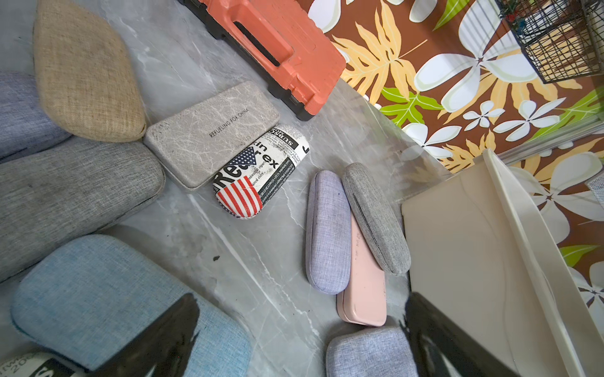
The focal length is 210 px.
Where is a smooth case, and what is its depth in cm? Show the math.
Pixel: (328, 215)
Edges: (328, 171), (328, 293)
Apparent size = 293 - 171 = 122 px
Actual size ≈ 15.6 cm
Distance from the camera = focal length × actual size / apparent size = 210 × 15.6 / 122 = 26.9 cm
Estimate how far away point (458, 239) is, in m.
0.33
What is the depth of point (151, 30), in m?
0.27
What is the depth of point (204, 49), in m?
0.31
